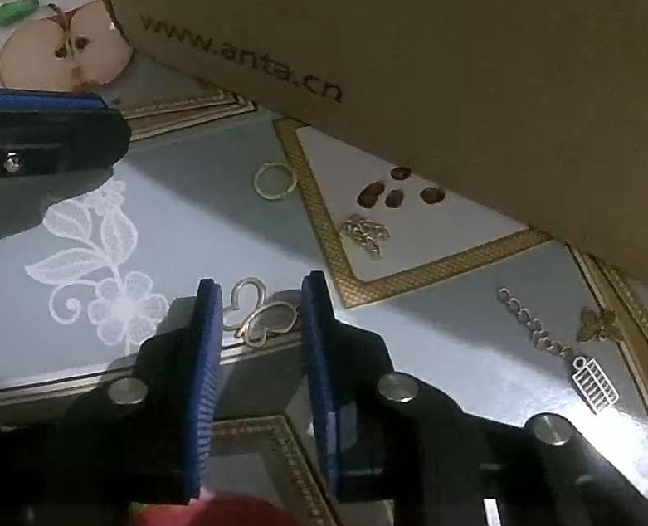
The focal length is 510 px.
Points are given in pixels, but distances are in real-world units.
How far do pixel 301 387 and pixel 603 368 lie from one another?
84mm

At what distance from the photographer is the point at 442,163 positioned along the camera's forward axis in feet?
0.46

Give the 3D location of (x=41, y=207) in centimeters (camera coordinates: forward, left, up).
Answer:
(14.1, 8.8, 1.5)

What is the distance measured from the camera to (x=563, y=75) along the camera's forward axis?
0.09 meters

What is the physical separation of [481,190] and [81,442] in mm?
119

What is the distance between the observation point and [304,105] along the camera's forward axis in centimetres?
14.8

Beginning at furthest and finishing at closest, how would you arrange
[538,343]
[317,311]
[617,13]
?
[538,343] → [317,311] → [617,13]

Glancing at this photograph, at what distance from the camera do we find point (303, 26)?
119 millimetres

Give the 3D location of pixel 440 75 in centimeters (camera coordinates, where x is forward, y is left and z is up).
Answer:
(11.1, -2.8, 4.3)

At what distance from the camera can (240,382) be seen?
4.87 inches

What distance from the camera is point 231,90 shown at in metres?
0.16

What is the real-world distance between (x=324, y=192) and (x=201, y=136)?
0.145ft

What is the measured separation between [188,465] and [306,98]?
0.11 meters

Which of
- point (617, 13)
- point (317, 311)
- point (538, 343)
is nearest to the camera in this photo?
point (617, 13)

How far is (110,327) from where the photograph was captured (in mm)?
127

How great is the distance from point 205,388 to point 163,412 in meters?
0.01

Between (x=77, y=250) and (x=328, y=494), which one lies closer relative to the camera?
(x=328, y=494)

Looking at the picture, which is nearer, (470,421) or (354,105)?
(470,421)

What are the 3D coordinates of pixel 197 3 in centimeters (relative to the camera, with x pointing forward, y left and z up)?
(12.9, 3.5, 7.4)

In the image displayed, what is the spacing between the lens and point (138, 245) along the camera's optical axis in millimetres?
138

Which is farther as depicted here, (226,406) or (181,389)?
(226,406)

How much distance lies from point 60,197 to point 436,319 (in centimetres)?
11.7

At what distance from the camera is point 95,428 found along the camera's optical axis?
0.232 feet
